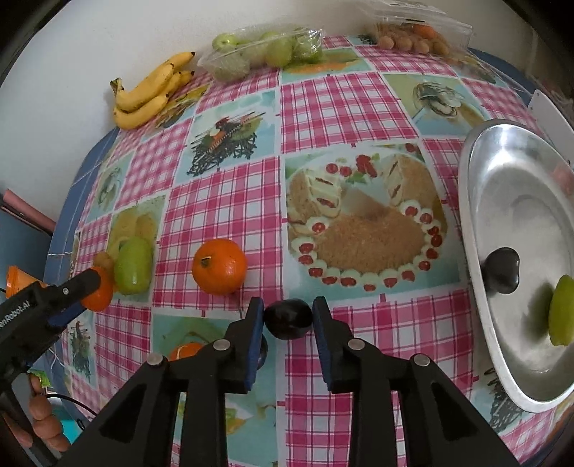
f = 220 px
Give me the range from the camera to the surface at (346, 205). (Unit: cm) Around 14.4 centimeters
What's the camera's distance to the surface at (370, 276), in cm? Around 12.4 centimeters
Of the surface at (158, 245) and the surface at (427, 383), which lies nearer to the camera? The surface at (427, 383)
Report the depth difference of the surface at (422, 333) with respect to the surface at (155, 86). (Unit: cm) Around -16.2 centimeters
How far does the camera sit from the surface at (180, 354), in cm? Around 10.9 centimeters
